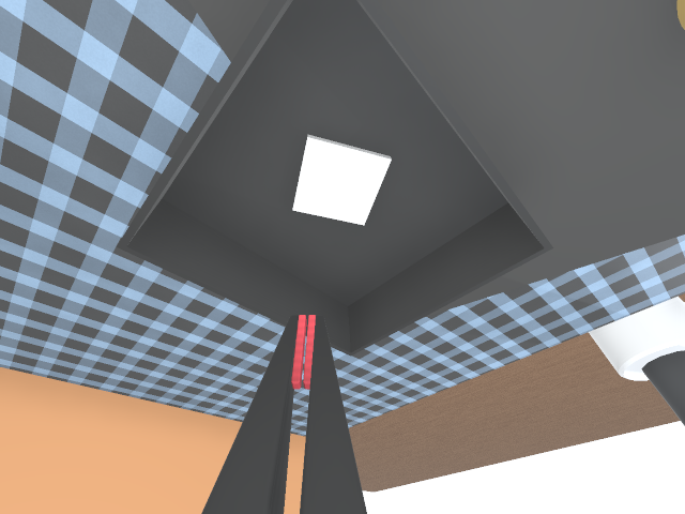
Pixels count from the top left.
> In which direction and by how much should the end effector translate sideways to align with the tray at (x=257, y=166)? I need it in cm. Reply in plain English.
Roughly 3.3 cm left.
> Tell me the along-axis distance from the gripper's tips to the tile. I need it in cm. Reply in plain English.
Close to 8.9 cm.
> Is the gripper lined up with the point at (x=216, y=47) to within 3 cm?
No.
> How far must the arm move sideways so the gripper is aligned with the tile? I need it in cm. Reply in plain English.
Roughly 1.1 cm right for the tile.
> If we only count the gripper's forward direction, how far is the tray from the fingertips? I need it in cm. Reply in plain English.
Still 9.2 cm.
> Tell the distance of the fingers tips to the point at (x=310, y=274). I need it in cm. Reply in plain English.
About 12.0 cm.
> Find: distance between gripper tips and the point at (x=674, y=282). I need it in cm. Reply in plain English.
32.3 cm from the fingertips.
